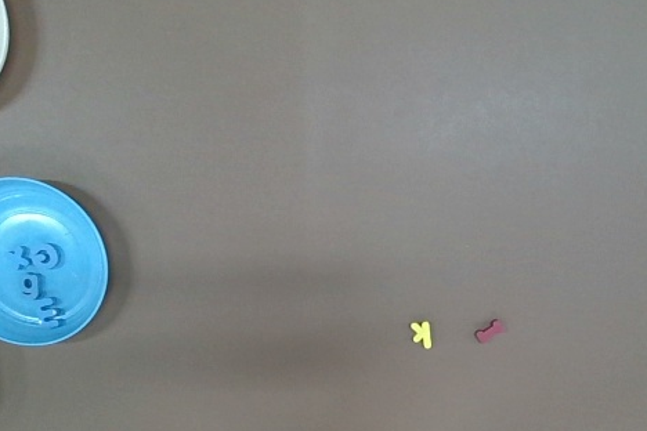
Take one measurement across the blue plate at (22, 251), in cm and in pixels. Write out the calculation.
True size ~ 19.7 cm
Edges: (22, 178), (22, 344)
Size in pixels = 344 - 178 = 166 px
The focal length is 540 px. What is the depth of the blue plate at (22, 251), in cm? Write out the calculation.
Depth = focal length * true size / size in pixels = 540 * 19.7 / 166 = 64.1 cm
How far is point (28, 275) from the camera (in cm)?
63.3
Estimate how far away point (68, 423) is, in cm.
68.3
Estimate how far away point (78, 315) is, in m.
0.63
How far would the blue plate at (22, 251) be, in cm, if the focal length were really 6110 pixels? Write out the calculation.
Depth = focal length * true size / size in pixels = 6110 * 19.7 / 166 = 725.1 cm
